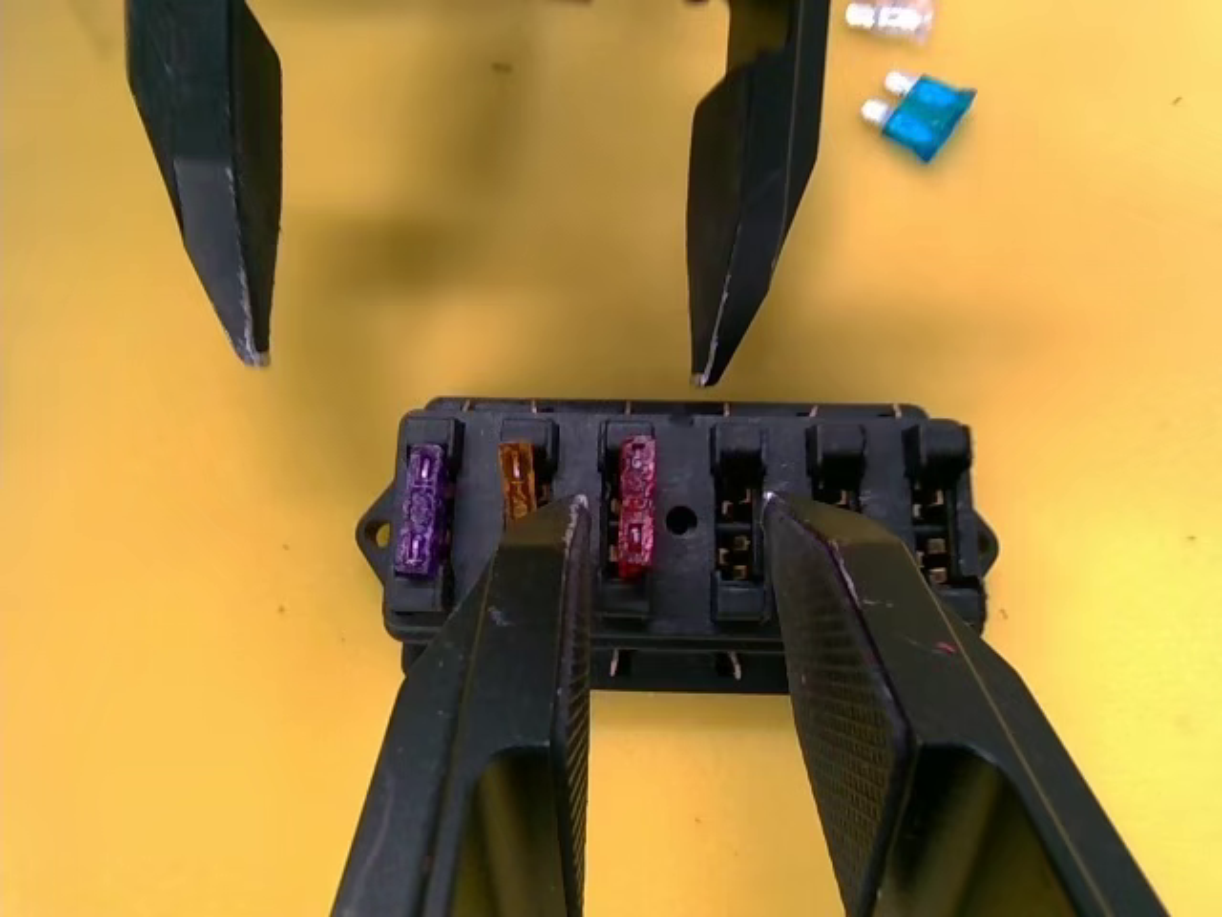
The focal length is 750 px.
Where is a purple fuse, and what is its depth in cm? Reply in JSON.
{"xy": [422, 511], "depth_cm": 11.2}
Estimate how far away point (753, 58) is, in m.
0.12
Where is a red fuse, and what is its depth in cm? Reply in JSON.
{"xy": [638, 457], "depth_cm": 11.5}
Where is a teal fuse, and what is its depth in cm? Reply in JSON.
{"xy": [923, 123], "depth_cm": 15.6}
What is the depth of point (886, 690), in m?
0.06
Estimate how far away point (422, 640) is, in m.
0.12
